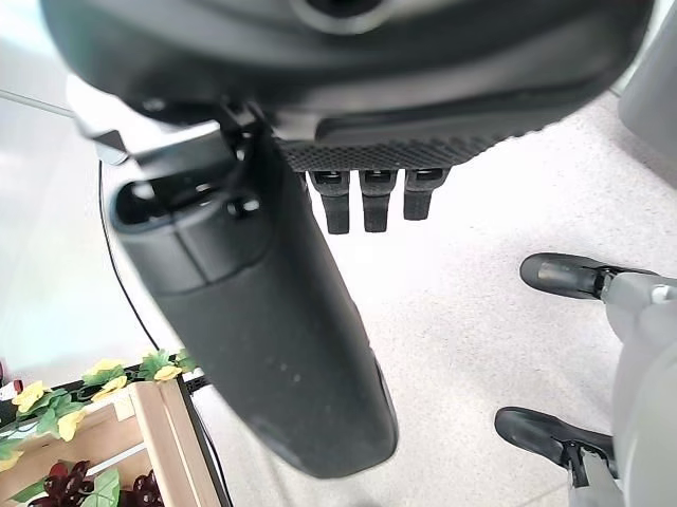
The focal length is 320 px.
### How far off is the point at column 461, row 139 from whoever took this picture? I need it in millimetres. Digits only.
61

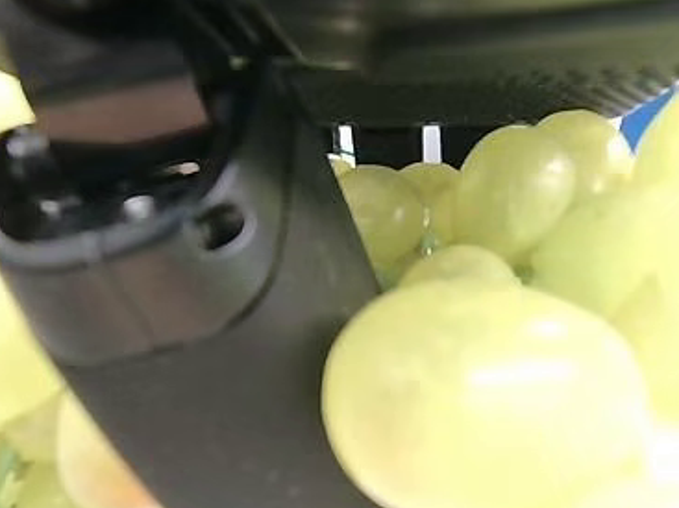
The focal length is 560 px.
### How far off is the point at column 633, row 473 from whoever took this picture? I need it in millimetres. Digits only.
55

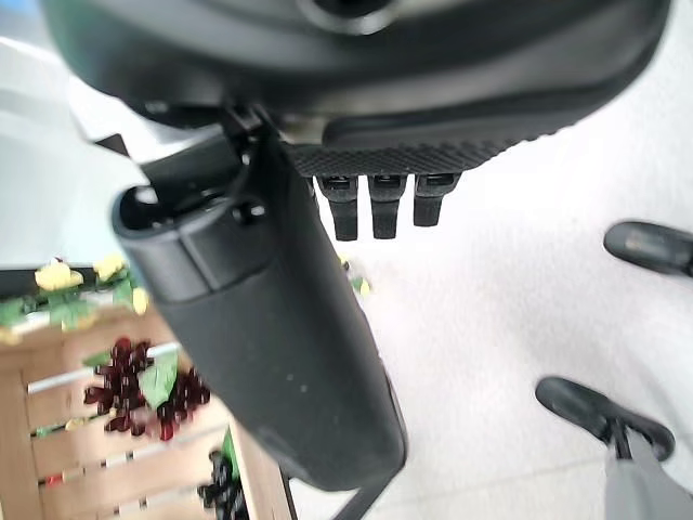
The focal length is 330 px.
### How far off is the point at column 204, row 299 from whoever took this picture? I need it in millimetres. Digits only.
65

